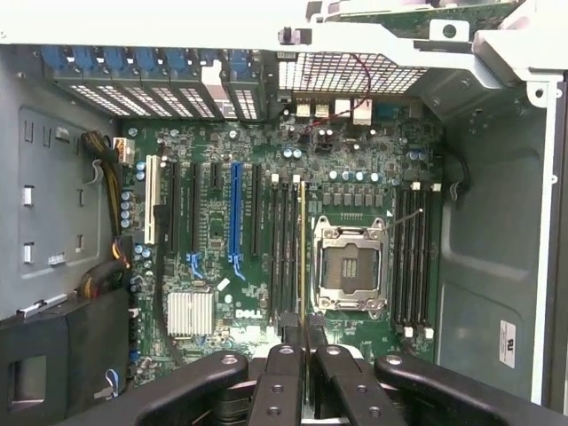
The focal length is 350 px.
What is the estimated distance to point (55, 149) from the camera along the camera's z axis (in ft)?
0.841

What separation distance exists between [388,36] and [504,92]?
3.39 inches

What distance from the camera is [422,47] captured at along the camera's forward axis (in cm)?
22.0

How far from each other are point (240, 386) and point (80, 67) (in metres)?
0.240

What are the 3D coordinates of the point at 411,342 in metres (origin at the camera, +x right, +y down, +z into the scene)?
(0.130, 0.126, 0.351)

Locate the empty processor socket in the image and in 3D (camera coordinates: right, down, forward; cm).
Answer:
(350, 266), at (6.7, 4.9, 35.1)

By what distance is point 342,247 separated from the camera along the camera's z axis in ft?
1.140

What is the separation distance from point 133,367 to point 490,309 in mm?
332

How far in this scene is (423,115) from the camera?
33.2 centimetres

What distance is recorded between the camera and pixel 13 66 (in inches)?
8.41

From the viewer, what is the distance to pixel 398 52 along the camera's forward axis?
0.698 ft

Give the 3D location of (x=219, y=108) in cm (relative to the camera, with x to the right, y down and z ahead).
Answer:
(-5.5, -9.5, 30.6)

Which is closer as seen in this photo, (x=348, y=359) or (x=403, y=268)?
(x=348, y=359)

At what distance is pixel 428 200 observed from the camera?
349 millimetres

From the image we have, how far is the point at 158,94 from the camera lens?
26.9cm

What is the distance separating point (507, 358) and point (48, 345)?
0.317m

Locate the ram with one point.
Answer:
[303,257]

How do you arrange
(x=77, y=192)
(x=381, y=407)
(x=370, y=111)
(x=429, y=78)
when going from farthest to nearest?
1. (x=370, y=111)
2. (x=77, y=192)
3. (x=429, y=78)
4. (x=381, y=407)

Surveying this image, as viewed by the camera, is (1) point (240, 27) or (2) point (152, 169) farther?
(2) point (152, 169)
